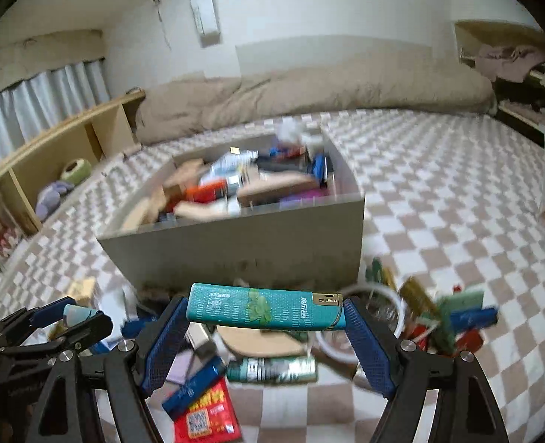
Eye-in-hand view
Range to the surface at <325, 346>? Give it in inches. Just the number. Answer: 6.7
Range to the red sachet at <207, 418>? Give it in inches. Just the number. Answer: 5.4
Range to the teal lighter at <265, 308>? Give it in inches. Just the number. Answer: 4.3
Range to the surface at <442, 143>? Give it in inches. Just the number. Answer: 20.5
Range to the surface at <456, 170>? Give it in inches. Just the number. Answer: 15.6
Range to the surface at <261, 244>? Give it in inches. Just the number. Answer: 8.3
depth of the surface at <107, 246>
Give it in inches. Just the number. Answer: 8.9
